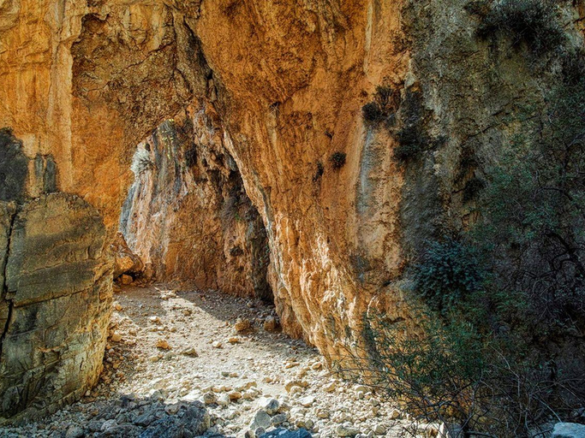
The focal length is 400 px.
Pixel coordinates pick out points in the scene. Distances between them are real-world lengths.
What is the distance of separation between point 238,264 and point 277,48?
10911 mm

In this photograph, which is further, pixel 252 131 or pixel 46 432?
pixel 252 131

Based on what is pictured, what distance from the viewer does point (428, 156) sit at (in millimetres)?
7574

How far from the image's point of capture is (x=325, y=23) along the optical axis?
8.74m

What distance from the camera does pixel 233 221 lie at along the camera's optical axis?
18568mm

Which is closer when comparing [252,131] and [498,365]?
[498,365]

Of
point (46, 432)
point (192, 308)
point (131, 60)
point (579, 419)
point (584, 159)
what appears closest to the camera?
point (579, 419)

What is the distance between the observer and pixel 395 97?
26.2 feet

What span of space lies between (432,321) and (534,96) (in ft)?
14.5

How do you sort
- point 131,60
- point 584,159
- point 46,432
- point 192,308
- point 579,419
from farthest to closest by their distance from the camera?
point 192,308 > point 131,60 > point 46,432 > point 584,159 > point 579,419

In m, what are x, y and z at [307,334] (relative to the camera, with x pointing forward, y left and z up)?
(12.53, -0.45, -3.62)

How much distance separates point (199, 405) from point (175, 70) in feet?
27.5

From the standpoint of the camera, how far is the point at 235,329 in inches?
553

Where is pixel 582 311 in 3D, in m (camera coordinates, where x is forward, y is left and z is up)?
(6.03, -4.27, -1.37)

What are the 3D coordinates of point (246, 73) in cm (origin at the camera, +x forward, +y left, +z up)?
(999, 116, 365)

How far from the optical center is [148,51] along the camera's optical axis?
10038 millimetres

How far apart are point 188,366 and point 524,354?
8.49 meters

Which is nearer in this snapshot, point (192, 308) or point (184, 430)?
point (184, 430)

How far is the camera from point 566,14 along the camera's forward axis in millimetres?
7394

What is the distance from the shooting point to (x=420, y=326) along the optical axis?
701 centimetres

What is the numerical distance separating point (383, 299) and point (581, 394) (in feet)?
10.4

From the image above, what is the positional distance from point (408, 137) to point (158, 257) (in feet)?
50.7

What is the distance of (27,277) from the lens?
8584mm
